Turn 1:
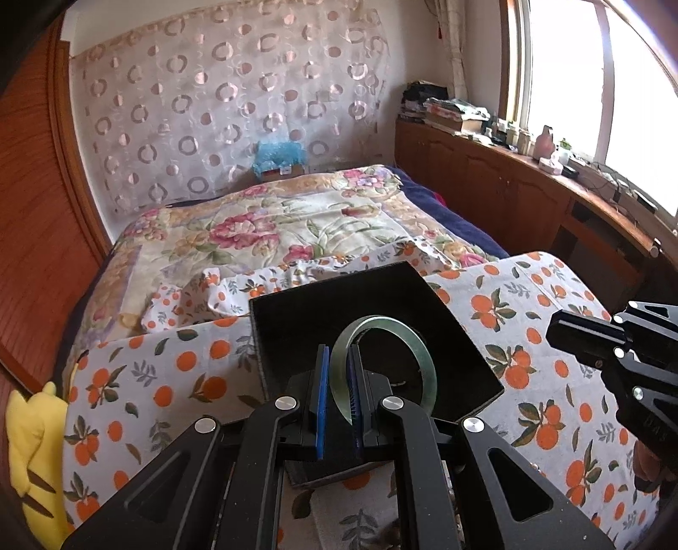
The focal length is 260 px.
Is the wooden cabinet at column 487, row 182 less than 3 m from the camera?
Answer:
Yes
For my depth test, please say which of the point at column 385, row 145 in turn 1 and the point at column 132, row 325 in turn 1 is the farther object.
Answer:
The point at column 385, row 145 in turn 1
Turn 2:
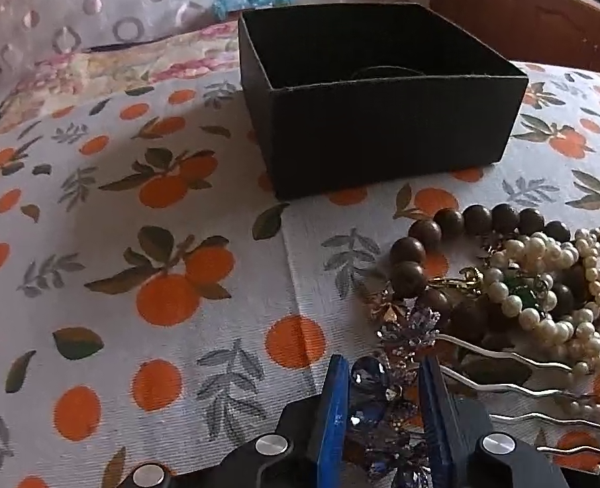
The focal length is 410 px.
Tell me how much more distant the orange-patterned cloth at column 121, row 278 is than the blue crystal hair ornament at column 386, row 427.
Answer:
0.052 m
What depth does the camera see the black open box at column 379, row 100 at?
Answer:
0.159 m
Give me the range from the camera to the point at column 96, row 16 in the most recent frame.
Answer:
1.547 m
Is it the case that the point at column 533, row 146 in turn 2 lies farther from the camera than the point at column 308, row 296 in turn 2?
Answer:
Yes
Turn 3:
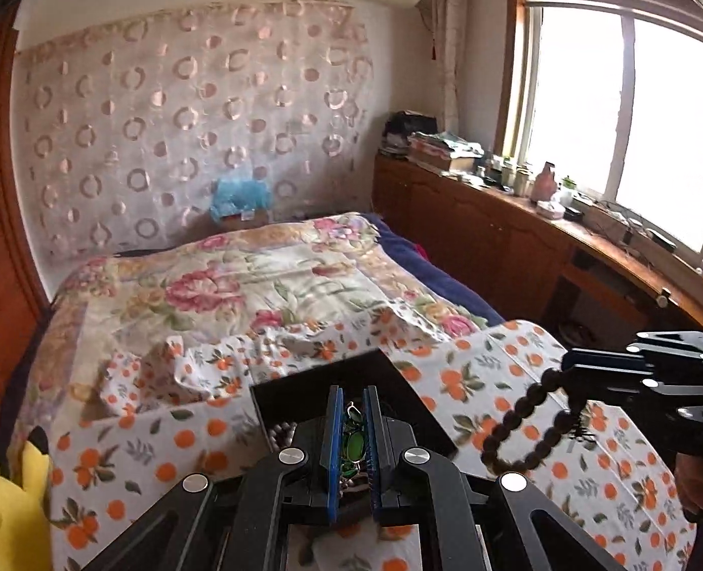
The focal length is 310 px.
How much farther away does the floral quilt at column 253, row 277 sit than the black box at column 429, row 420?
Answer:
0.793 m
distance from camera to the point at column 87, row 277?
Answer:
0.882 m
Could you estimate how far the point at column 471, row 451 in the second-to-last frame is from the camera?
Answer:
0.071 m
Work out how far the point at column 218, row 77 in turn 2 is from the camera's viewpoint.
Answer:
0.283 m
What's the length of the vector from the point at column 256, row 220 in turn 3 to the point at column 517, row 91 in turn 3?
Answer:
1.804 m
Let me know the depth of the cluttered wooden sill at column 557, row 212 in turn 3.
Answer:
1.159 m
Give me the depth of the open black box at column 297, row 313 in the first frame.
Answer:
0.190 m
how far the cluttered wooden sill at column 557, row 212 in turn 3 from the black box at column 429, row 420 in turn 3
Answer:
1.346 m
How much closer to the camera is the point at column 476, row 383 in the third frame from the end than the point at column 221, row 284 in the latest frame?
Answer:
0.839 m
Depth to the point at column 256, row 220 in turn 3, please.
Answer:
1.726 m
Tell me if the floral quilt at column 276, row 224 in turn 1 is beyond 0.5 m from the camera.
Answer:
Yes
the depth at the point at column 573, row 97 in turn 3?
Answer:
1.215 m
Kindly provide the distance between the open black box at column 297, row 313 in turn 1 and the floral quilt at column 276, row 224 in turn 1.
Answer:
0.800 m
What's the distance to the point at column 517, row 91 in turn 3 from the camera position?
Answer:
1.463 m
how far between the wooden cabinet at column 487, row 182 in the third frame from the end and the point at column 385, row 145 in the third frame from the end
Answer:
0.981 m
